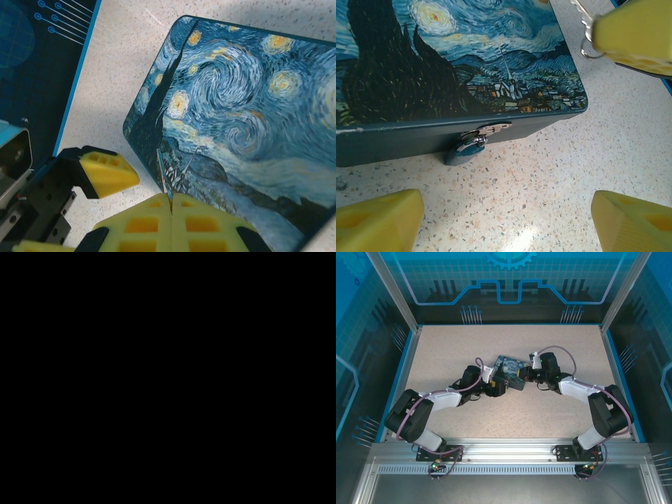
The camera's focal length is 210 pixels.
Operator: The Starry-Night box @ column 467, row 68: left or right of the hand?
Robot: Horizontally, the Starry-Night box @ column 467, row 68 is offset from the gripper to the left.
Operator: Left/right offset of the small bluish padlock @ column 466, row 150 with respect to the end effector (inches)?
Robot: The arm's lateral step to align the jaws with the small bluish padlock @ column 466, row 150 is 1.1 inches to the left.
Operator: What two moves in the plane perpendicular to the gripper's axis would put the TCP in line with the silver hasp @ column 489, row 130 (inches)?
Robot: For the TCP to aim directly at the silver hasp @ column 489, row 130, the required in-plane correction is 0.4 inches to the left and 0.6 inches up.
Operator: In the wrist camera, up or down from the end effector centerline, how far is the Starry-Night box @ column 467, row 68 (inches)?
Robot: In the gripper frame, the Starry-Night box @ column 467, row 68's up/down displacement from the approach line is 2.0 inches up.
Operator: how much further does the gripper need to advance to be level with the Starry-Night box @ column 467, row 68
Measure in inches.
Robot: Depth-wise, along the approach, the Starry-Night box @ column 467, row 68 lies in front of the fingers by 1.7 inches.
